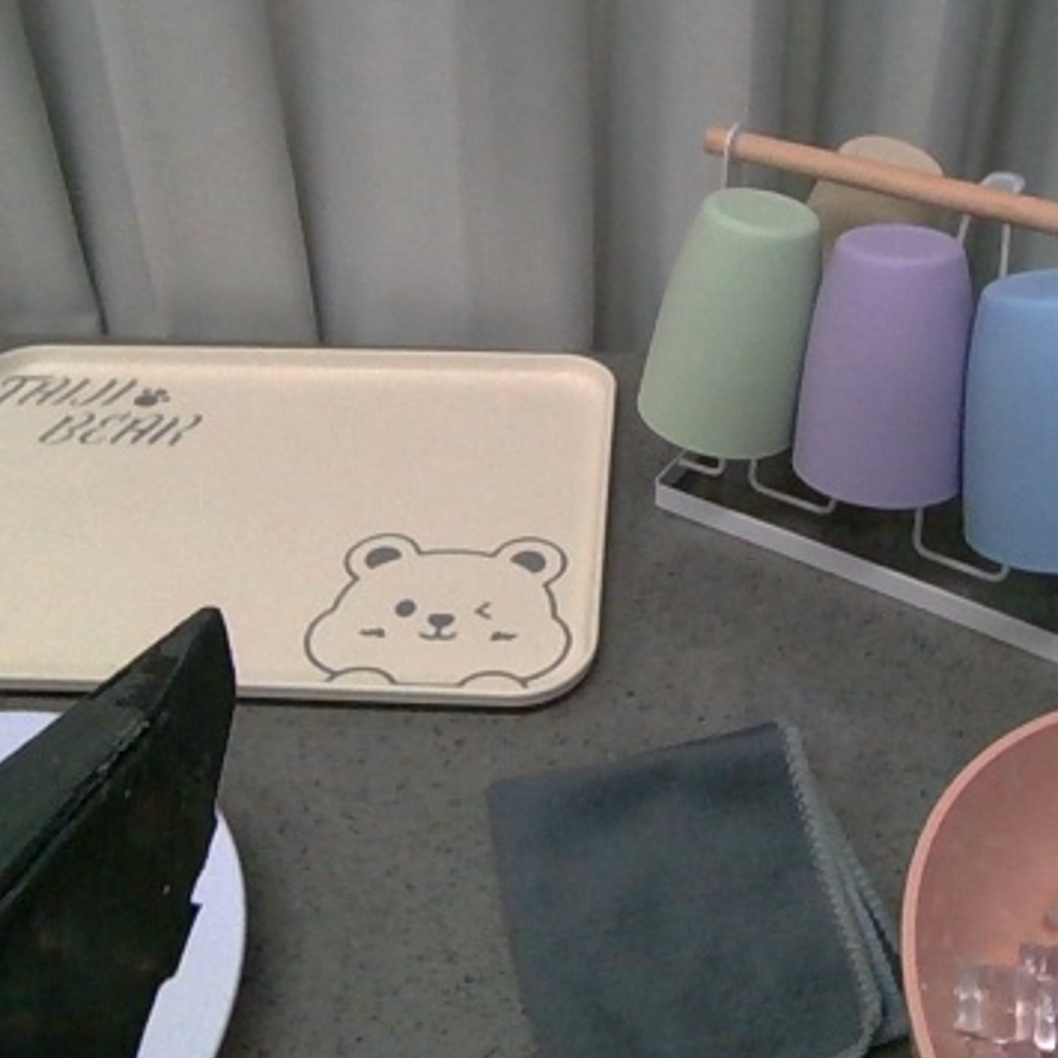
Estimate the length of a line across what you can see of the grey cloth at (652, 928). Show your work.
True span ≈ 12.2 cm
Opposite edges: (513, 959), (868, 882)
Apparent span = √((868 − 513)² + (959 − 882)²) = 363 px
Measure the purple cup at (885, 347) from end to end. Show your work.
True span ≈ 11.9 cm
Opposite edges: (874, 508), (895, 225)
Apparent span = √((895 − 874)² + (508 − 225)²) = 284 px
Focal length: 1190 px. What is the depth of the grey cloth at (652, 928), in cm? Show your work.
Distance from the camera = focal length × true span ÷ apparent span = 1190 × 12.2 ÷ 363 = 40.0 cm
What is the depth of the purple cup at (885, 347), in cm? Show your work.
Distance from the camera = focal length × true span ÷ apparent span = 1190 × 11.9 ÷ 284 = 49.9 cm
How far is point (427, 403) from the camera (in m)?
0.69
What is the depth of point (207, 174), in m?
0.70
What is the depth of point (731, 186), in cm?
56.5
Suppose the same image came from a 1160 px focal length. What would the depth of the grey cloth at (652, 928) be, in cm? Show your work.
Distance from the camera = focal length × true span ÷ apparent span = 1160 × 12.2 ÷ 363 = 39.0 cm
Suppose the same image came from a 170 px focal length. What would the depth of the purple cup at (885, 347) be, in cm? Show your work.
Distance from the camera = focal length × true span ÷ apparent span = 170 × 11.9 ÷ 284 = 7.1 cm
